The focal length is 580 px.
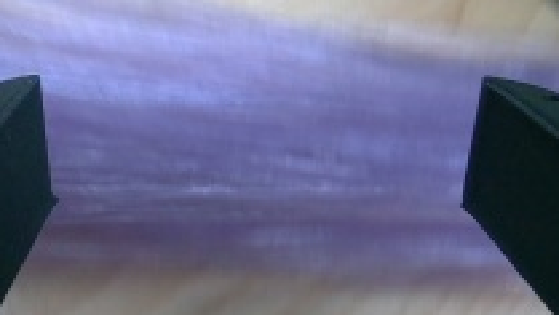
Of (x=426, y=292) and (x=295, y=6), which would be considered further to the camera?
(x=295, y=6)

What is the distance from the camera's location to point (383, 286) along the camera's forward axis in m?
0.14

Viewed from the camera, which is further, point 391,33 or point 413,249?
point 391,33

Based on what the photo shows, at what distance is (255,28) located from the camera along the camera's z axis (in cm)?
17.5

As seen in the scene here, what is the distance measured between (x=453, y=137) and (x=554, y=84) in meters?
0.04

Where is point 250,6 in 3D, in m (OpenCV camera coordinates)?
(-0.009, -0.048, 0.179)

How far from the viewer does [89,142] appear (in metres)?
0.15

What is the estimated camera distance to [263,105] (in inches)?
6.37

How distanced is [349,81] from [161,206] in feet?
0.22

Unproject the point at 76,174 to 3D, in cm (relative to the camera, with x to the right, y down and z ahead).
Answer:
(-5.2, 0.5, 14.4)

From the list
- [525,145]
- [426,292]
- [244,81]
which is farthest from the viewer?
[244,81]

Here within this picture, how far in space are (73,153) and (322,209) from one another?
0.215ft

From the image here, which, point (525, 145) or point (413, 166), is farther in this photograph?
point (413, 166)

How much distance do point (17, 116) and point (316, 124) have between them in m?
0.09

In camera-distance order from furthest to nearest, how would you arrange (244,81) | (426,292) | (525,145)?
(244,81)
(426,292)
(525,145)

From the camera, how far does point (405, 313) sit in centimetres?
14.2

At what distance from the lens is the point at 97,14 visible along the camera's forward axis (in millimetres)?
168

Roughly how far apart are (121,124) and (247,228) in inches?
1.72

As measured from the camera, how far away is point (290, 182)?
0.15 metres

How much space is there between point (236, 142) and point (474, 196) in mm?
69

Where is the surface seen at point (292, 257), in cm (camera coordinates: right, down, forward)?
(0.3, 2.4, 14.3)

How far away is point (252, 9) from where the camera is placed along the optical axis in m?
0.18

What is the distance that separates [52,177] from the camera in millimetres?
143
